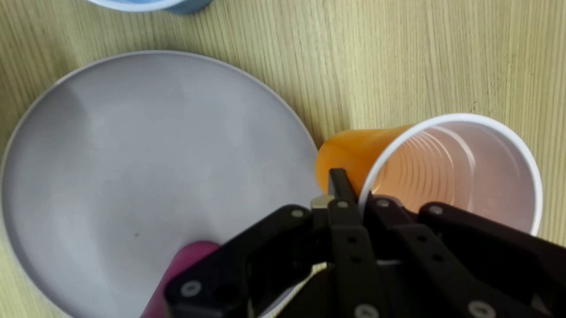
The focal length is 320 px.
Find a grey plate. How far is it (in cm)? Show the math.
Position in the image: (146, 133)
Edges: (16, 253), (266, 87)
Size in pixels = √((266 - 16)² + (253 - 87)²) = 300 px
Physical size ≈ 25.2 cm
Depth = focal length × physical size / size in pixels = 320 × 25.2 / 300 = 26.9 cm
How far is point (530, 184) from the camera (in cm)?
14.8
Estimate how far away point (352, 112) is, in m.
0.288
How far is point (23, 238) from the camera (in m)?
0.272
